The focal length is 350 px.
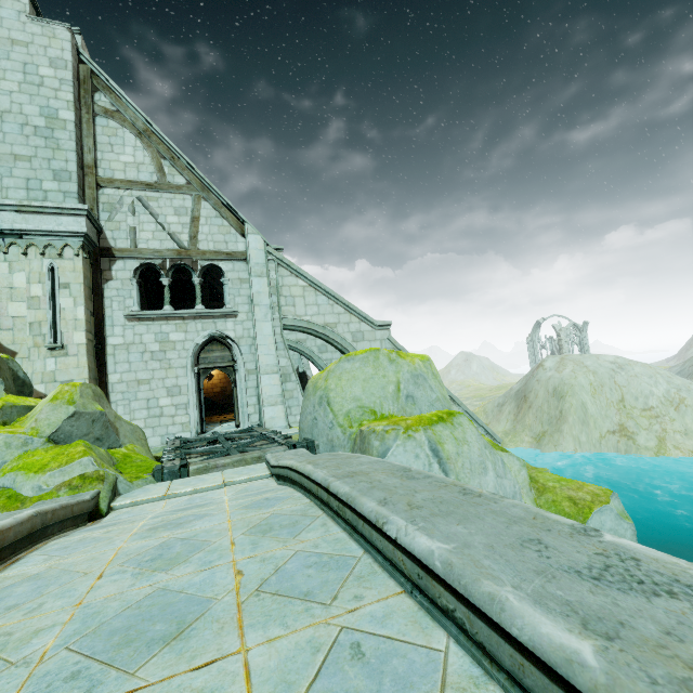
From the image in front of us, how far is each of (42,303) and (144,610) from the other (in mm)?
10957

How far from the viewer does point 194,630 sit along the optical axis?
1.62 metres

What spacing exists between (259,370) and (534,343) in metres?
63.8

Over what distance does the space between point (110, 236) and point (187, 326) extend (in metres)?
3.68

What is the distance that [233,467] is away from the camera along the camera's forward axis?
6.73 meters

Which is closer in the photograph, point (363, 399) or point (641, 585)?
point (641, 585)

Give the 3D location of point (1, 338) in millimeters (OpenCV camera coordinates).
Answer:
(-9144, -215, 9188)

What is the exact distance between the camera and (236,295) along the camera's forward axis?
1239 cm

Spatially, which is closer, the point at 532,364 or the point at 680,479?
the point at 680,479

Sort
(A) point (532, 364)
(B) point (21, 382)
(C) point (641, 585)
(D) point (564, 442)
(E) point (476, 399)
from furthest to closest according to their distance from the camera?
(A) point (532, 364)
(E) point (476, 399)
(D) point (564, 442)
(B) point (21, 382)
(C) point (641, 585)

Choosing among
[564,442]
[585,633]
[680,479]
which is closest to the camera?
[585,633]

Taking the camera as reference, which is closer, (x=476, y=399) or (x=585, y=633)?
(x=585, y=633)

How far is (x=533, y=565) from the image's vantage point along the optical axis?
125 centimetres

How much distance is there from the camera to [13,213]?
9.38m

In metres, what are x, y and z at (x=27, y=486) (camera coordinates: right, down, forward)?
(-4.45, 1.96, 4.84)

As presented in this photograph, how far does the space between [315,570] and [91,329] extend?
1131cm

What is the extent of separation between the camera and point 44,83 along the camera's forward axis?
34.4 feet

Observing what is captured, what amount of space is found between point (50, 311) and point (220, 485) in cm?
804

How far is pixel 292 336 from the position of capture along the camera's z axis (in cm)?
1781

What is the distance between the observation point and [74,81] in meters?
10.9

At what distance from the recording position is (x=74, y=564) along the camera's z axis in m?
2.59

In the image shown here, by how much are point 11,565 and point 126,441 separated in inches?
200

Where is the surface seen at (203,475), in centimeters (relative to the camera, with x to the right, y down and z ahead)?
(-255, 230, 617)
